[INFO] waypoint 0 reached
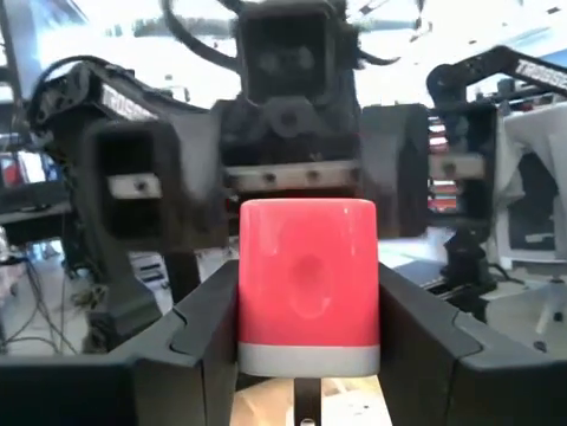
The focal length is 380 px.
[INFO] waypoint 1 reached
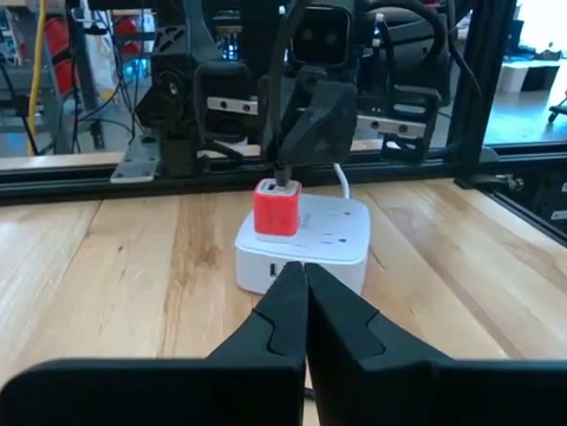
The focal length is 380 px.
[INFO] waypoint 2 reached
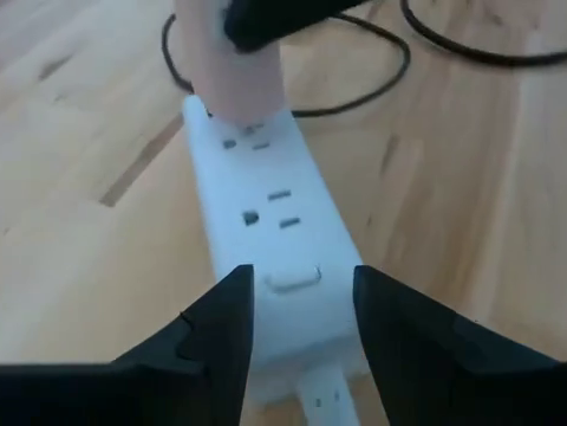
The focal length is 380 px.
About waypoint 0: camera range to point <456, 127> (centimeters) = 18.7
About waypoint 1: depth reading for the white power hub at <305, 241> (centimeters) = 27.6
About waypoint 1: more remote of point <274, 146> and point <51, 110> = point <51, 110>
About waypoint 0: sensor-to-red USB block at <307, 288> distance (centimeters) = 8.5
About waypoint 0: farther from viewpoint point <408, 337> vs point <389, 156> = point <389, 156>
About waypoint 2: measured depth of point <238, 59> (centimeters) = 13.3
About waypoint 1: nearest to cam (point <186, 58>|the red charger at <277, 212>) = red charger at <277, 212>
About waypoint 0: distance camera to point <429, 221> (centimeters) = 19.3
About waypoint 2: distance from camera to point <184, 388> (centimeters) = 4.5
